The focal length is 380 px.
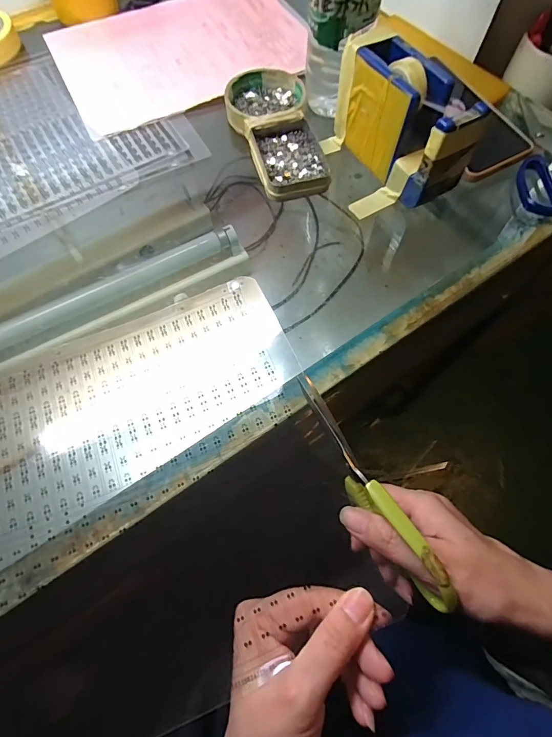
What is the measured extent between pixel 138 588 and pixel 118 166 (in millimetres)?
497

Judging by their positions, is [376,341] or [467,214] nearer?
[376,341]

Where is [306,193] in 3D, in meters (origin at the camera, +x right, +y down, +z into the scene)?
(0.028, -0.160, 0.344)

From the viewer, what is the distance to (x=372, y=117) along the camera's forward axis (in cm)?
32.9

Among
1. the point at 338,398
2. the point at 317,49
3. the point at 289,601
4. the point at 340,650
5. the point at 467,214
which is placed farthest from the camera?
the point at 338,398

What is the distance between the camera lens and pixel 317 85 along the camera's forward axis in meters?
0.38

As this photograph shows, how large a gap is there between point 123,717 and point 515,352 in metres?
1.15

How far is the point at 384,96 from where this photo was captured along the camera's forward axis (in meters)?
0.31

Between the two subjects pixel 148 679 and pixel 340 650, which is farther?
pixel 148 679

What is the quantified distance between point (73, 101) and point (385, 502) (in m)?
0.51

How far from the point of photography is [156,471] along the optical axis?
25.2 cm

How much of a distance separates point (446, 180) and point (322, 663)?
1.182 feet

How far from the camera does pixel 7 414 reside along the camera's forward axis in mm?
329

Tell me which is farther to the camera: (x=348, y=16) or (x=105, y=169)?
(x=105, y=169)

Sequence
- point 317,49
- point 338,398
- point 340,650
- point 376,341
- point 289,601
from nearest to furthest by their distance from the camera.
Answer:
point 340,650 → point 289,601 → point 376,341 → point 317,49 → point 338,398

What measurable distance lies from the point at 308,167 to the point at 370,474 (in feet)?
2.80

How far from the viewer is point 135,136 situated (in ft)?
1.28

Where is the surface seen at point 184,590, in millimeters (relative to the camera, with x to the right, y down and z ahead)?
(-125, 304, 515)

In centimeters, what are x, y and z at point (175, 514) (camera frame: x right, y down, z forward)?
(-14.1, 20.5, 52.8)

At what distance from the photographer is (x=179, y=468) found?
0.26 meters

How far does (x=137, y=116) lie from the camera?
15.86 inches

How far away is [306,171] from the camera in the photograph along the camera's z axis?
1.177 feet

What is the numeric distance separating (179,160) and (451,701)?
18.92 inches
